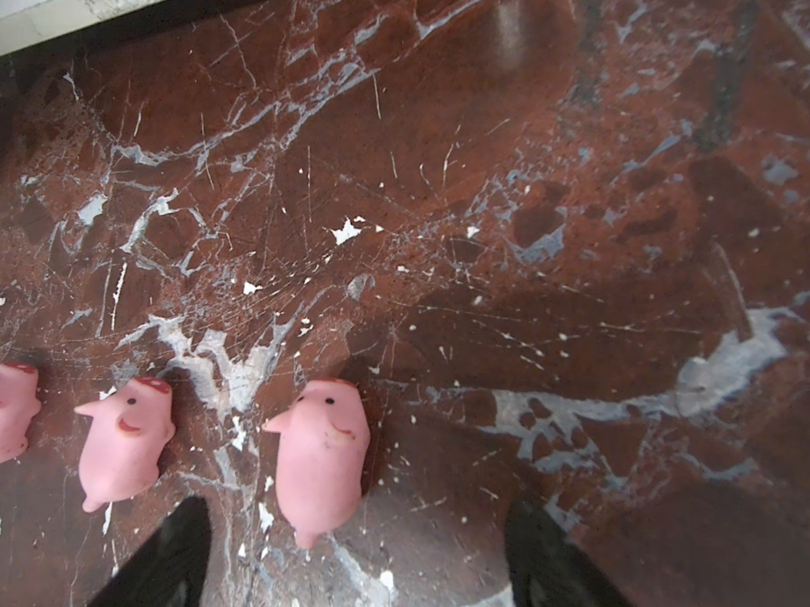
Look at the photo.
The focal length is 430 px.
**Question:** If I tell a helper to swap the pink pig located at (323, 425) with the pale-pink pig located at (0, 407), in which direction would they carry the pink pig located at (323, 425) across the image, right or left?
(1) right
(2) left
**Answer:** 2

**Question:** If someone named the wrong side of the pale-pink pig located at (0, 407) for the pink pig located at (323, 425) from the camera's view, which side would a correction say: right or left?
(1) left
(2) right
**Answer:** 2

